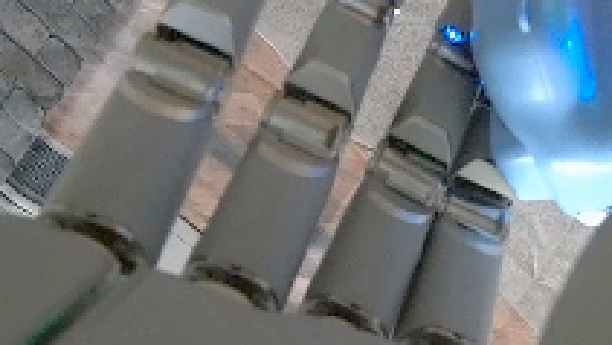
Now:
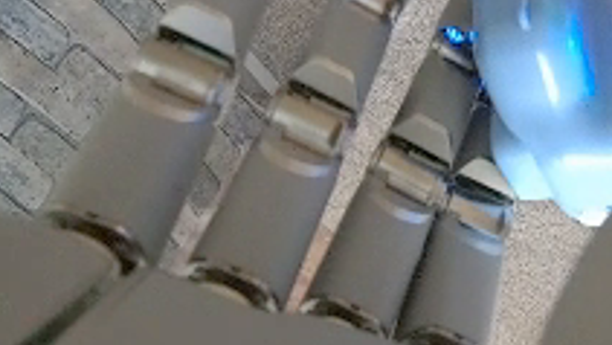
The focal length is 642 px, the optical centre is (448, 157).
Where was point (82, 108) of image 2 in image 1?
out of view
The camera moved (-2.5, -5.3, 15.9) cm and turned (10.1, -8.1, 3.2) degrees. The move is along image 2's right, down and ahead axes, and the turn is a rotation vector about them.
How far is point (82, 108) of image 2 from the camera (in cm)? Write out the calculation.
Same point in image 1: out of view, so can't triangulate
Estimated depth: about 40.3 cm
